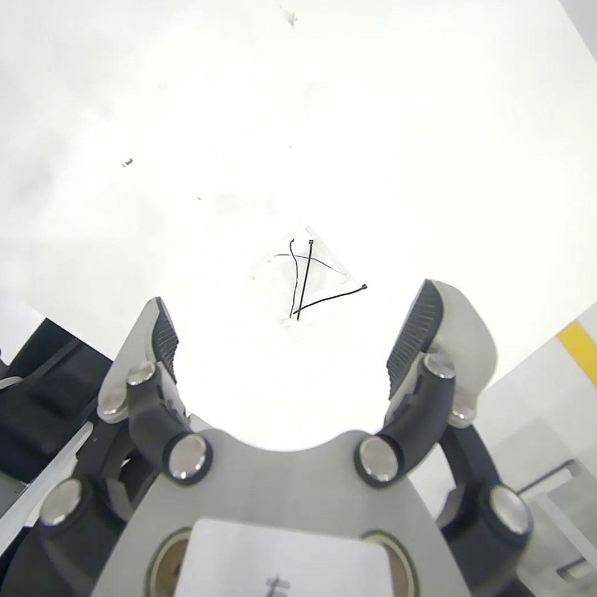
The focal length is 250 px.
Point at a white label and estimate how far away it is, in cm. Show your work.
Position in the image: (228, 558)
Edge pixels: (185, 557), (388, 557)
Size in pixels = 388 - 185 = 203 px
Real size ≈ 3.5 cm
Depth = focal length * real size / size in pixels = 250 * 3.5 / 203 = 4.3 cm
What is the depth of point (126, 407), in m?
0.08
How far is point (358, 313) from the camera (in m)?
0.32
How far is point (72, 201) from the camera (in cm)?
27.0
